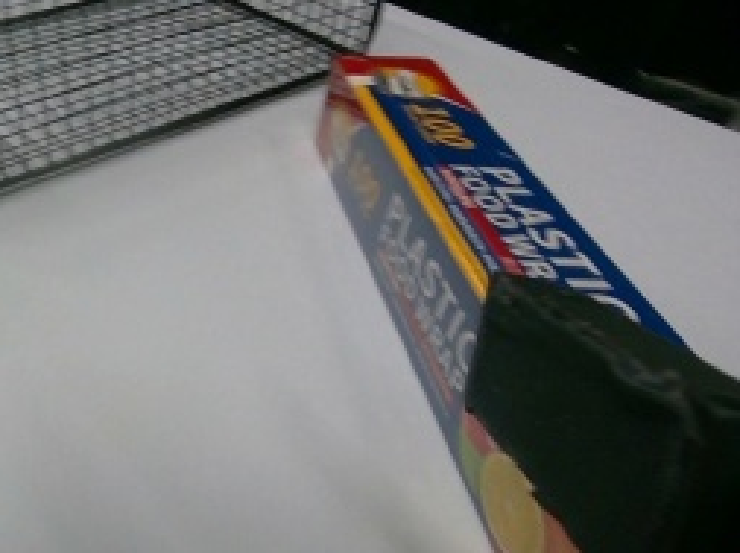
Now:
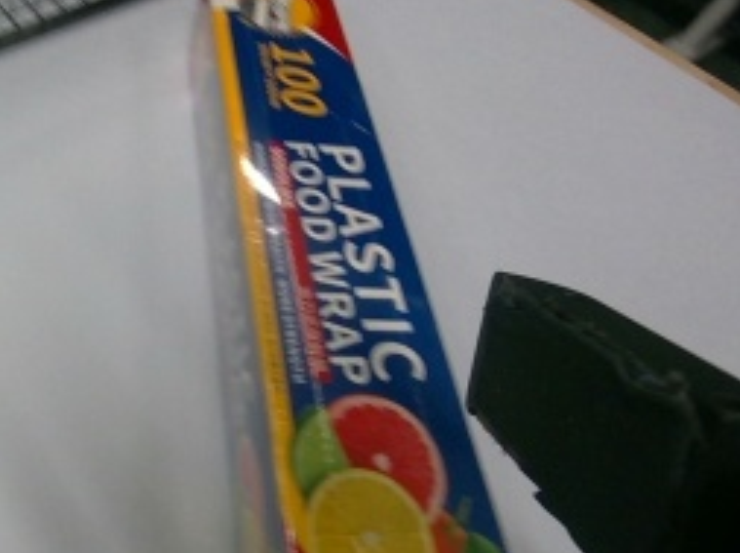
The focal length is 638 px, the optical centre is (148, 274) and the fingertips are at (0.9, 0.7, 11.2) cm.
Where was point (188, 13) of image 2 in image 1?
[305, 112]
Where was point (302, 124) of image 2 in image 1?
[458, 154]
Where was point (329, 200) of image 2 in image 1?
[501, 202]
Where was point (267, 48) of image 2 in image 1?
[409, 107]
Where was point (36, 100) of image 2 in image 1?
[198, 174]
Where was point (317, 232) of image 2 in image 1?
[501, 222]
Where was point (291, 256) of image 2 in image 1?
[486, 237]
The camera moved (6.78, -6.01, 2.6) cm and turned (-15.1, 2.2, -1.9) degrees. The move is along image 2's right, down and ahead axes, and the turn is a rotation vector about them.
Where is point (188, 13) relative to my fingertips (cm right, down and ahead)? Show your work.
In image 1: (305, 112)
Lens distortion: small
Without the rotation = (305, 112) rotated by (15.1, -2.2, 1.9) degrees = (304, -76)
Shift in x = 304 - 188 = 116 px
Pixels from centre = 304 - 148 = 156 px
Depth = (focal length · move right - pixels from centre · move ahead) / shift = (638 · 6.78 - 156 · 2.6) / 116 = (4325.64 - 405.6) / 116 = 3920.04 / 116 = 33.8 cm
Right of the camera = (x - centre x) · depth / focal length = (188 - 148) · 33.8 / 638 = 2.1 cm
Down from the camera = (y - centre y) · depth / focal length = (13 - 274) · 33.8 / 638 = -13.8 cm
From the fingertips = (right, down, depth) - fingertips = (2.1, -13.8, 33.8) - (0.9, 0.7, 11.2) = (1.2, -14.5, 22.6) cm
Would closing now pinch that exact spot? no
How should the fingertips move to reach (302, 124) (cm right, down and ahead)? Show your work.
In image 1: (458, 154)
Lens distortion: small
Without the rotation = (458, 154) rotated by (15.1, -2.2, 1.9) degrees = (461, -18)
Shift in x = 461 - 302 = 159 px
Pixels from centre = 461 - 148 = 313 px
Depth = (focal length · move right - pixels from centre · move ahead) / shift = (638 · 6.78 - 313 · 2.6) / 159 = (4325.64 - 813.8) / 159 = 3511.84 / 159 = 22.1 cm
Right of the camera = (x - centre x) · depth / focal length = (302 - 148) · 22.1 / 638 = 5.3 cm
Down from the camera = (y - centre y) · depth / focal length = (124 - 274) · 22.1 / 638 = -5.2 cm
From the fingertips = (right, down, depth) - fingertips = (5.3, -5.2, 22.1) - (0.9, 0.7, 11.2) = (4.4, -5.9, 10.9) cm
Would closing now pinch that exact spot? no
